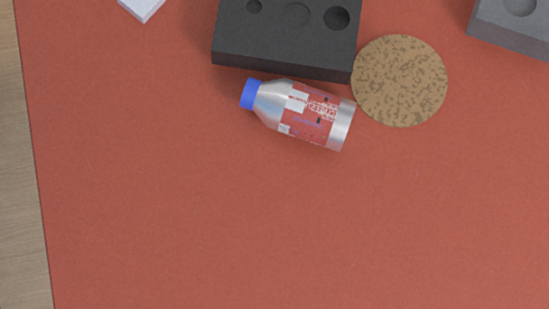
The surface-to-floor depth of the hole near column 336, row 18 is 1.5cm.
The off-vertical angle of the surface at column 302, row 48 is 90°.
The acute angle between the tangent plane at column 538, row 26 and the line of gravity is 90°.
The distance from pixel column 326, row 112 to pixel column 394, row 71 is 10.4cm.
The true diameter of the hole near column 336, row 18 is 2.6cm.
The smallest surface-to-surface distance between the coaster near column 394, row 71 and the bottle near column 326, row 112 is 1.3cm.
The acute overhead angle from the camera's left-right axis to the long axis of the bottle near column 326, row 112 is 19°.
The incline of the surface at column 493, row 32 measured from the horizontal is 90°.
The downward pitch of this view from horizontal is 76°.
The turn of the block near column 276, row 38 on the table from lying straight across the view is 9°.
